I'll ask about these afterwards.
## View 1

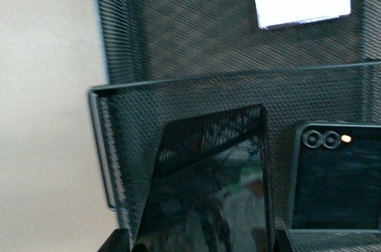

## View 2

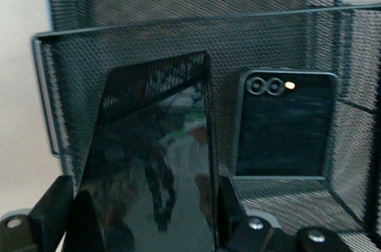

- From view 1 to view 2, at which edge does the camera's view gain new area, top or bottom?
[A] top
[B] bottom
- B
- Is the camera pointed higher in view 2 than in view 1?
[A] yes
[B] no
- B
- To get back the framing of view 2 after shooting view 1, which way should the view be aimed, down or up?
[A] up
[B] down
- B
